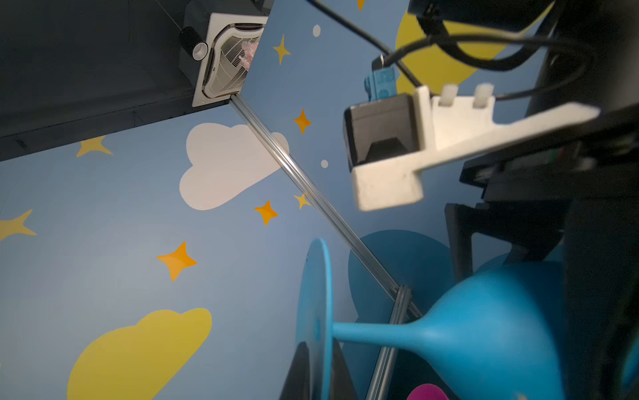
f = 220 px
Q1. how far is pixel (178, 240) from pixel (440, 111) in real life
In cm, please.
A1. roughly 53cm

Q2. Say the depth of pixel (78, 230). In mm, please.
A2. roughly 396mm

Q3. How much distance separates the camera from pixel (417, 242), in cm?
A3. roughly 69cm

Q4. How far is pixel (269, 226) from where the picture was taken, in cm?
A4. roughly 63cm

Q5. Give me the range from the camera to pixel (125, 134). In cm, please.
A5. roughly 50cm

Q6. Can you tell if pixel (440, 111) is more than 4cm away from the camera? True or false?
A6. true

